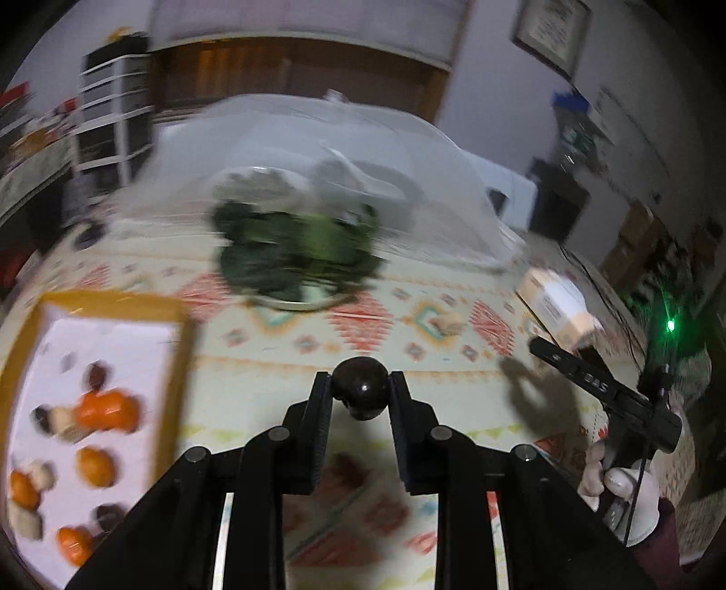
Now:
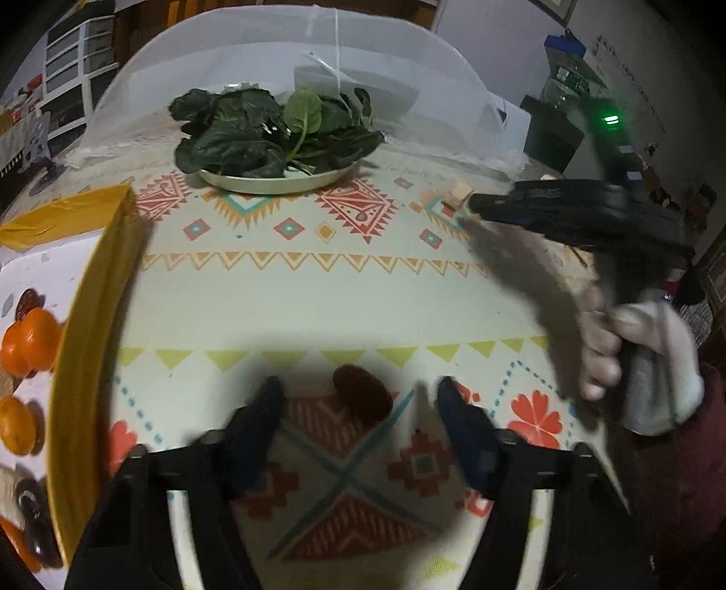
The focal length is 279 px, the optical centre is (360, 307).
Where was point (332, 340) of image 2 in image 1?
[333, 433]
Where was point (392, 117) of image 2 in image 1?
[398, 222]
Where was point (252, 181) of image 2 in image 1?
[278, 302]
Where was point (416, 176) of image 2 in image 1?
[413, 285]
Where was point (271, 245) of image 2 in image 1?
[292, 358]
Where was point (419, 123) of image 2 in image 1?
[420, 228]
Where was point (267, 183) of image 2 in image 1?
[289, 304]
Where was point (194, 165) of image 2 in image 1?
[233, 283]
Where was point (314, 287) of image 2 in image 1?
hidden
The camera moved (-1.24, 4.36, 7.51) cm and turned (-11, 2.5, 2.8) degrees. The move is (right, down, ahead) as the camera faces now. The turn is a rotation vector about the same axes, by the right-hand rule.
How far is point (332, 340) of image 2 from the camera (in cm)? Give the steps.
Match in image 1: (333, 433)
Lens distortion: too large to triangulate
Estimated depth ≈ 14.7 cm
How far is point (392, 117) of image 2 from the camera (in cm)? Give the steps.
Match in image 1: (398, 222)
Lens distortion: too large to triangulate
Estimated depth ≈ 29.7 cm
